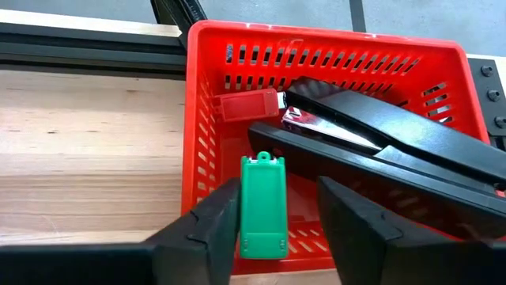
Operator: To line the tool tip up with the red basket at (207, 119), do you move up or down in the image?
Robot: up
Operator: Tell me the sideways distance I'd have to cover to line up with the red basket at (207, 119). In cm, please. Round it.
Robot: 4 to the left
Operator: What's the along-axis gap between the gripper tips and the red basket at (207, 119) in cm? Round it. Digits only.
Robot: 3
Operator: Tell me the distance from the camera to the small green stapler at (263, 203). In cm, please. Round it. Digits only.
Robot: 10
